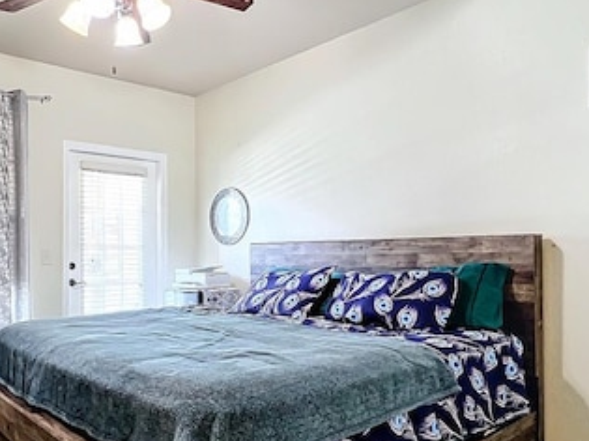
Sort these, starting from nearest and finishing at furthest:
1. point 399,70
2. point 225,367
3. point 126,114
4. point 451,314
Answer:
1. point 225,367
2. point 451,314
3. point 399,70
4. point 126,114

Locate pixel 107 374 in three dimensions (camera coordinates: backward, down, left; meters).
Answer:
(-1.62, 0.52, 0.63)

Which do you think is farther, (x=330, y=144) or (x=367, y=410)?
(x=330, y=144)

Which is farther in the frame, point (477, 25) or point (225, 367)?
point (477, 25)

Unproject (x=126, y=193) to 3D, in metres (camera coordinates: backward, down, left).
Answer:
(-4.45, -0.24, 1.52)

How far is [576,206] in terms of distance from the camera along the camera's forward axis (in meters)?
2.90

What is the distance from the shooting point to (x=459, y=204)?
329 centimetres

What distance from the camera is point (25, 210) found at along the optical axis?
3589 millimetres

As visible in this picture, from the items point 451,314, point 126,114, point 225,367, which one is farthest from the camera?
point 126,114

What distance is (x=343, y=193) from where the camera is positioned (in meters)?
3.82

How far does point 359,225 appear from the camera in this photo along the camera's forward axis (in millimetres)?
3699

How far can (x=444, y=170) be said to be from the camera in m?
3.35

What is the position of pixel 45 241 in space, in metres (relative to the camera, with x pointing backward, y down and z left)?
(-3.83, 0.17, 2.00)

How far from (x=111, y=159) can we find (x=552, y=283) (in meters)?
3.33

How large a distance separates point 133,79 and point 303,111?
154 centimetres

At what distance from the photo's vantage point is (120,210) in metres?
4.40

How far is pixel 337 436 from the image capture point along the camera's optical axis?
1.60 meters

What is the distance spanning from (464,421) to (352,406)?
79cm

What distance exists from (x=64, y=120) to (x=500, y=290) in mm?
3332

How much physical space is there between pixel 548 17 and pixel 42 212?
3483 millimetres

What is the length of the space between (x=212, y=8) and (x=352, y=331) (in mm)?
2141

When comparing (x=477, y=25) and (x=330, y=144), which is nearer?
(x=477, y=25)

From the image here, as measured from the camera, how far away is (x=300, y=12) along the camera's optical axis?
3472 millimetres
